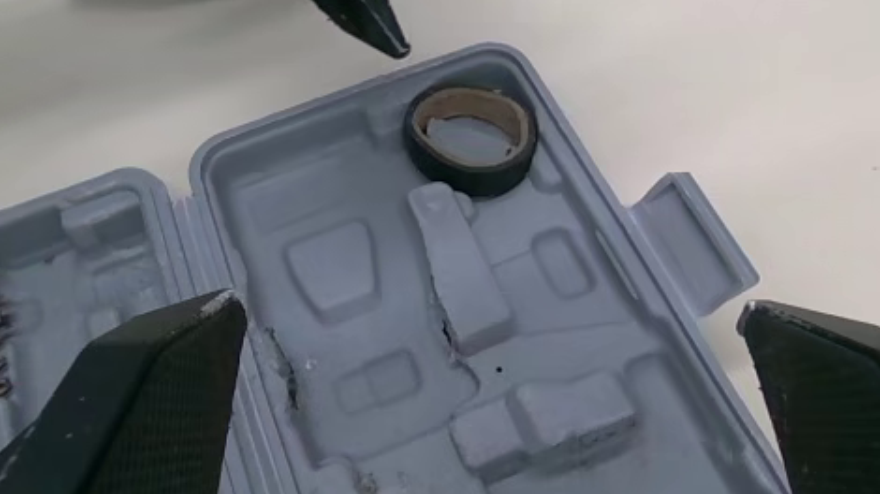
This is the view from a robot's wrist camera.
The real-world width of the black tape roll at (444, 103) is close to 44 mm.
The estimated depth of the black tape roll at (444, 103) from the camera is 249 mm.
